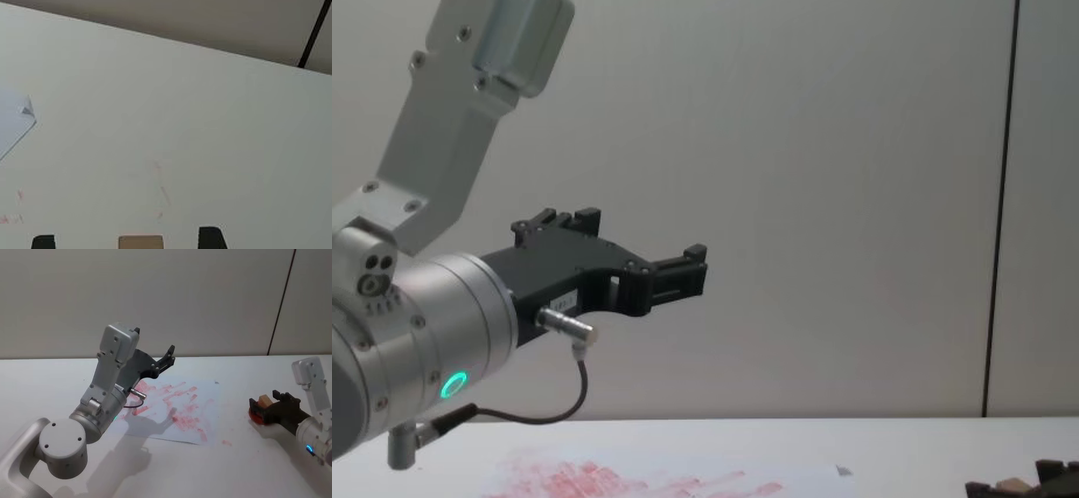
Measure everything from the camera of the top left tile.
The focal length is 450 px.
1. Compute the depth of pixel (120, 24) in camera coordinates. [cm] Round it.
38 cm
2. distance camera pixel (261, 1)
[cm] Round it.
35 cm
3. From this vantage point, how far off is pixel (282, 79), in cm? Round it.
34 cm
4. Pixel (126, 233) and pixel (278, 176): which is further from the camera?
pixel (278, 176)
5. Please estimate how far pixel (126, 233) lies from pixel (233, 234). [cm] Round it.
6 cm
